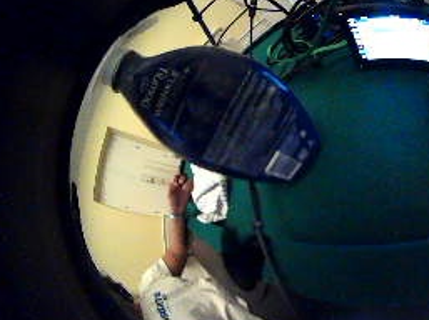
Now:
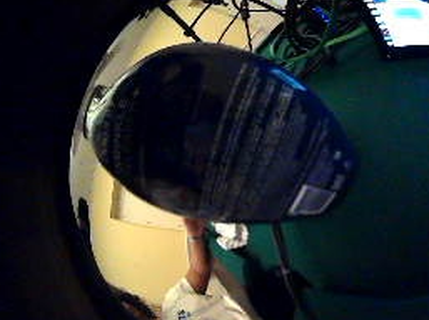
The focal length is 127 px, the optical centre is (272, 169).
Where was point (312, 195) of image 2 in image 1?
[283, 161]
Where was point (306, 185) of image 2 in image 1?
[279, 152]
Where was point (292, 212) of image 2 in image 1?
[267, 172]
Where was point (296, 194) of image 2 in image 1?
[271, 156]
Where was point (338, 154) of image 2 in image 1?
[303, 132]
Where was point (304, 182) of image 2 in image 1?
[277, 148]
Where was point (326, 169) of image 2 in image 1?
[294, 141]
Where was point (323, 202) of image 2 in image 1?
[291, 169]
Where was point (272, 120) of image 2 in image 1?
[261, 103]
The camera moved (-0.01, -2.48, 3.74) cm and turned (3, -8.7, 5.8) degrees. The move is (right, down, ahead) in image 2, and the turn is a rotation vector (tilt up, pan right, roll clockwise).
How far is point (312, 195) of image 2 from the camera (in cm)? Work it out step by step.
In image 1: (283, 161)
Lens distortion: small
With the camera's turn undone = (283, 161) rotated by (-3, 8.7, -5.8) degrees = (302, 165)
Shift in y = 165 - 195 = -30 px
Pixels from centre = 165 - 169 = -4 px
Depth = (focal length · move down - pixels from centre · move ahead) / shift = (127 · (-2.48) - (-4) · 3.74) / (-30) = (-314.96 - (-14.96)) / (-30) = -300 / (-30) = 10.0 cm
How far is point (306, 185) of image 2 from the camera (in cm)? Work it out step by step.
In image 1: (279, 152)
Lens distortion: small
With the camera's turn undone = (279, 152) rotated by (-3, 8.7, -5.8) degrees = (297, 157)
Shift in y = 157 - 185 = -28 px
Pixels from centre = 157 - 169 = -12 px
Depth = (focal length · move down - pixels from centre · move ahead) / shift = (127 · (-2.48) - (-12) · 3.74) / (-28) = (-314.96 - (-44.88)) / (-28) = -270.08 / (-28) = 9.6 cm
